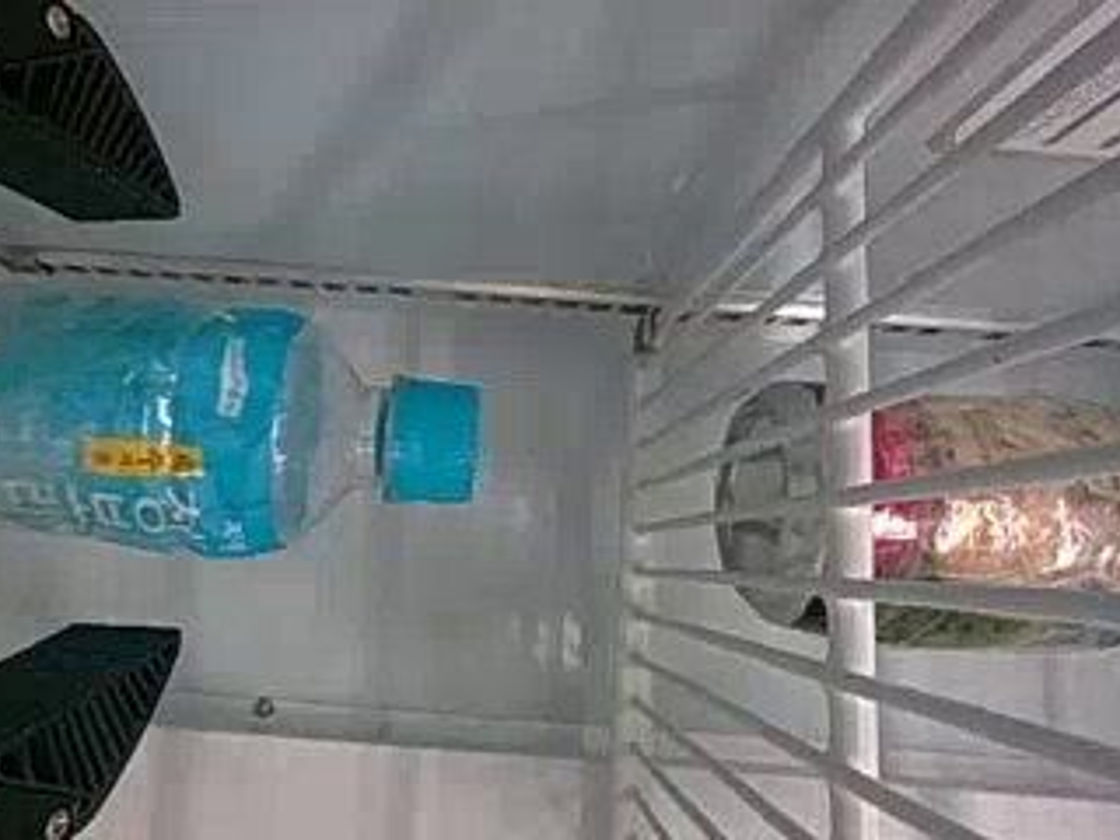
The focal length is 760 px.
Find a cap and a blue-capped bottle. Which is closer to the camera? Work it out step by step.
Cap: at (432, 407), depth: about 18.0 cm
Blue-capped bottle: at (169, 428), depth: about 16.0 cm
Depths: 16.0 < 18.0
Closer to the camera: blue-capped bottle
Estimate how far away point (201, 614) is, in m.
0.340
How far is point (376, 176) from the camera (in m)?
0.236
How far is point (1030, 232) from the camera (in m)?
0.102
